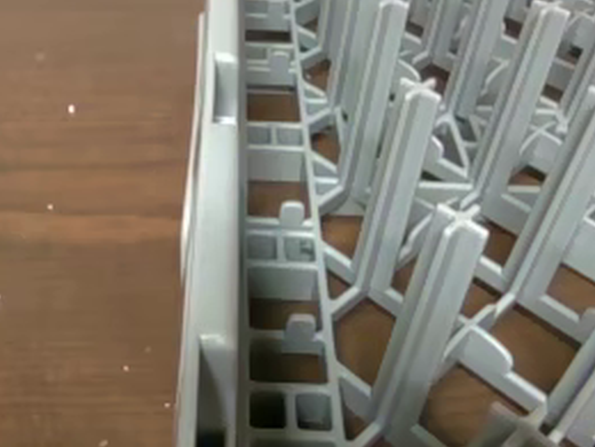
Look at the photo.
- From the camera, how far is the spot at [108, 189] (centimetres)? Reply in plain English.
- The spot at [108, 189] appears at a camera distance of 31 cm.
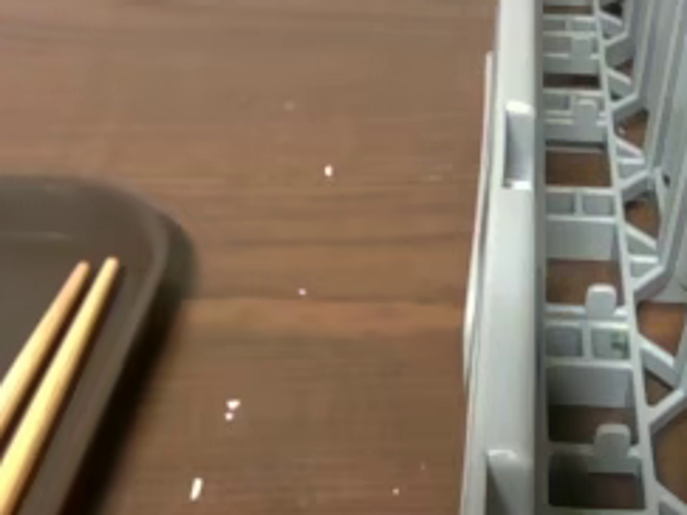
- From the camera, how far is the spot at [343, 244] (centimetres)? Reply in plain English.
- The spot at [343, 244] appears at a camera distance of 33 cm.
